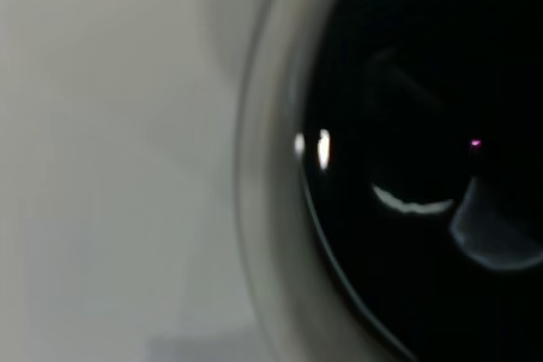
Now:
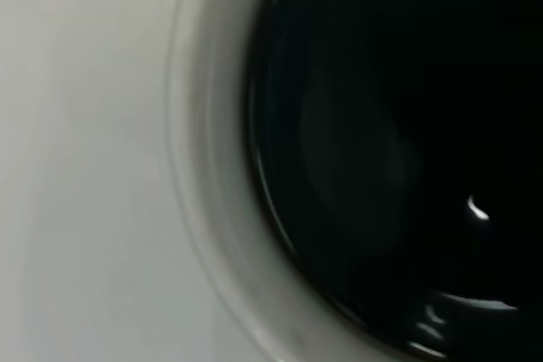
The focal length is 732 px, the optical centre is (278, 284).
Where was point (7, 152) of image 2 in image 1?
out of view
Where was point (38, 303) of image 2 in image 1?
out of view
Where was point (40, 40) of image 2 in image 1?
out of view
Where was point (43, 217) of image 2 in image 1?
out of view
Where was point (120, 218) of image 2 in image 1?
out of view
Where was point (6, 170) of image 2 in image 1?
out of view
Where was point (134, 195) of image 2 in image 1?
out of view
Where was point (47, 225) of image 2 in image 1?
out of view
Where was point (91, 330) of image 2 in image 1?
out of view
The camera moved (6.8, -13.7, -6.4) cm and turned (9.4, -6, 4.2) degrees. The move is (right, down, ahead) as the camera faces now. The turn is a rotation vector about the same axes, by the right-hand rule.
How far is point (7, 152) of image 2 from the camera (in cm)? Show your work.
Same point in image 1: out of view, so can't triangulate
Depth ≈ 19.7 cm
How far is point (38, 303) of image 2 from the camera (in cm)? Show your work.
Same point in image 1: out of view, so can't triangulate
Depth ≈ 20.5 cm
